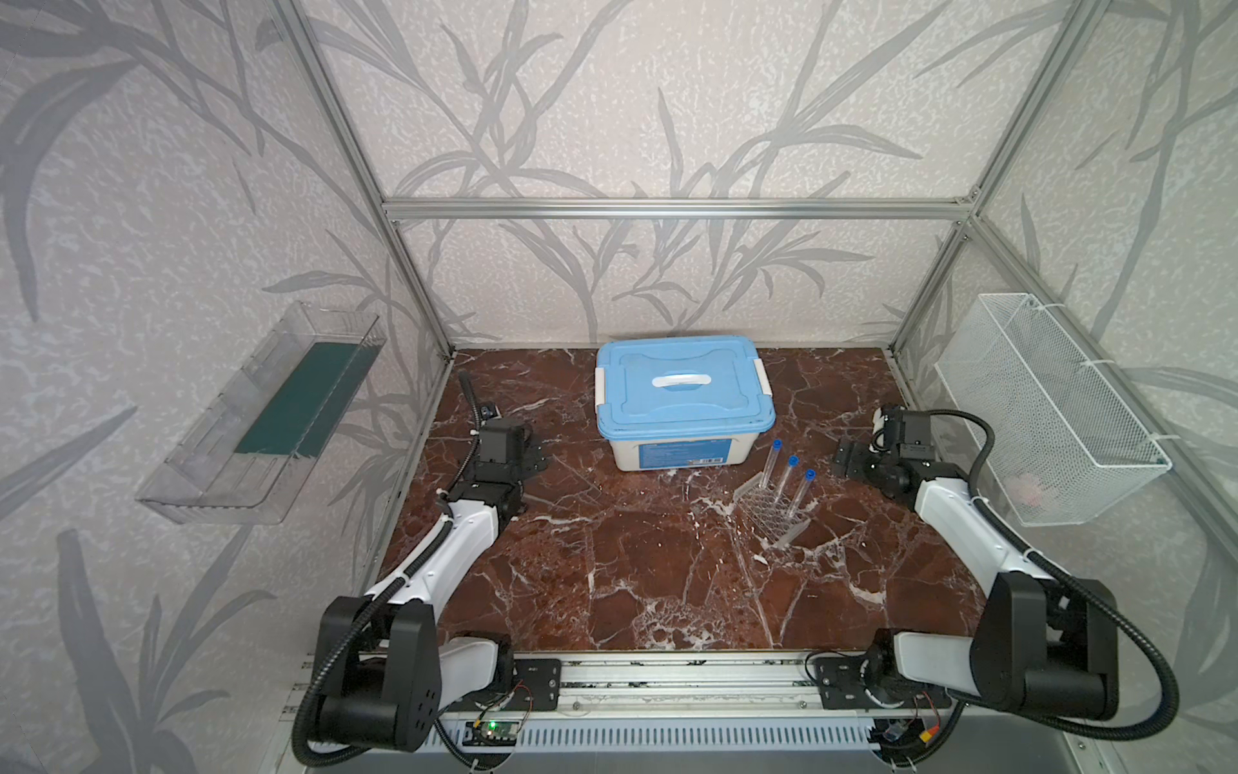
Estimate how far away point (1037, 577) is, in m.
0.448
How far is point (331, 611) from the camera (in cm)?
42.2
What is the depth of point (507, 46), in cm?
77.2
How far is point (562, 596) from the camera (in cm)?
84.7
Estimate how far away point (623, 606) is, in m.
0.837
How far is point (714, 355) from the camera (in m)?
0.977
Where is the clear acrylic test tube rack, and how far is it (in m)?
(776, 522), 0.907 m
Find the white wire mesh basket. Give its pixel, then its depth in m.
(1059, 442), 0.643 m
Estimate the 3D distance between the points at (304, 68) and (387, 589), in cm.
82.2
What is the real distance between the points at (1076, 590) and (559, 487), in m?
0.801
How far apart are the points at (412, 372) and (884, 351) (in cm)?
119.4
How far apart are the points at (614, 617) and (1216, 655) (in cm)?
79.4
